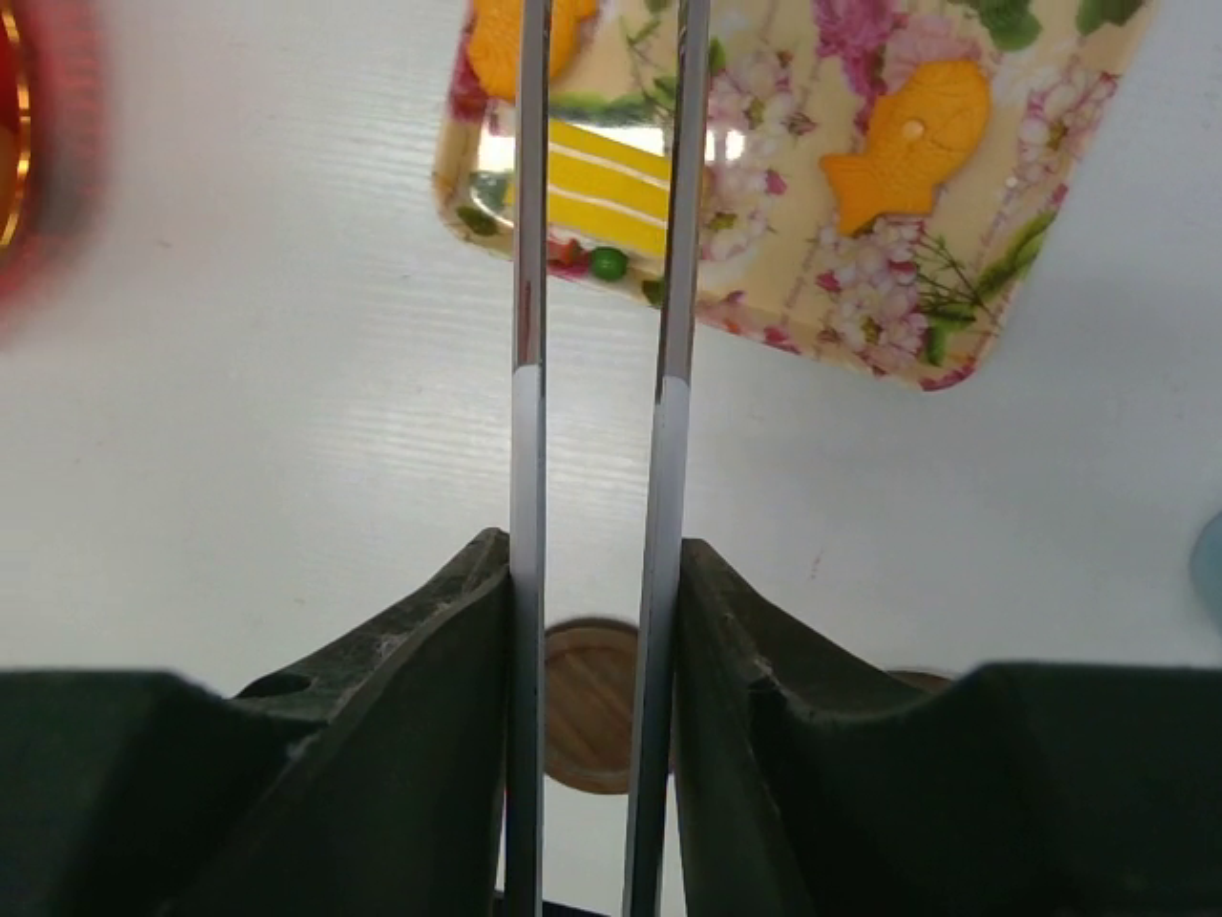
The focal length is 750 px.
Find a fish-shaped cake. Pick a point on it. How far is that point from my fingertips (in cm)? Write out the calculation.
Where the fingertips would meet: at (593, 547), depth: about 14.9 cm
Fish-shaped cake: at (927, 128), depth: about 24.3 cm
Forward = object depth - fingertip depth = 24.3 - 14.9 = 9.4 cm
Right of the fingertips: about 10.7 cm
Down from the fingertips: about -12.4 cm
Total distance = sqrt(forward^2 + right^2 + down^2) = sqrt(9.4^2 + 10.7^2 + (-12.4)^2) = 18.9 cm
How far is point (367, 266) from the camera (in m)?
0.31
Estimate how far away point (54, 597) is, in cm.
37.8
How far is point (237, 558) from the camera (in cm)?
35.4
